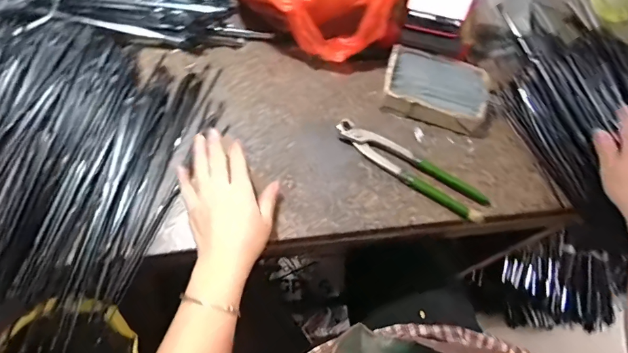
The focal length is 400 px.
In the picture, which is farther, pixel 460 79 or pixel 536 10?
pixel 536 10

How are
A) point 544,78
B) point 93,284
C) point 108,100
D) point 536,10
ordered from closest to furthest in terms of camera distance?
point 93,284 < point 108,100 < point 544,78 < point 536,10

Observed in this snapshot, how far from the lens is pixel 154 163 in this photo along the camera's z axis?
0.47 m

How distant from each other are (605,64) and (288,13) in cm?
42.2

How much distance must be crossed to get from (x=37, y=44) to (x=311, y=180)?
0.35 m

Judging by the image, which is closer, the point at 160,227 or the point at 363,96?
the point at 160,227

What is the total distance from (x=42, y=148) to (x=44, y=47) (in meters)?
0.12

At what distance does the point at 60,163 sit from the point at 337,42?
14.00 inches

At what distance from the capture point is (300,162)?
493 millimetres

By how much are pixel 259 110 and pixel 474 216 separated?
0.29 meters

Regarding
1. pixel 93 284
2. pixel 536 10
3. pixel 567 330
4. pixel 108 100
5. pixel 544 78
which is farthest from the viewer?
pixel 567 330

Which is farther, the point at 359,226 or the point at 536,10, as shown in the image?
the point at 536,10

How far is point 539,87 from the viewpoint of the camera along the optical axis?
1.774ft

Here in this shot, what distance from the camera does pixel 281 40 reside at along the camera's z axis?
56.5cm

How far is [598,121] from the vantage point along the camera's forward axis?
498mm

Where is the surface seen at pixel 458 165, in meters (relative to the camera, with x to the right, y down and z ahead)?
(0.186, -0.014, 0.525)

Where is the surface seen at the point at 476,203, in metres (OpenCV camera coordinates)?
(0.196, 0.033, 0.495)

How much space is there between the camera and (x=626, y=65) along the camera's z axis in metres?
0.56

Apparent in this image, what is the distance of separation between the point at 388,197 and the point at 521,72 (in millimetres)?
265

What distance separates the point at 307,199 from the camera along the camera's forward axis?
1.564 ft

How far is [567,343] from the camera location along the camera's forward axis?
44.75 inches

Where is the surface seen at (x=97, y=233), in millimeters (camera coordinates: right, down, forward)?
(-233, 62, 431)

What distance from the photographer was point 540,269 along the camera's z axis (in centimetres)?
109.0
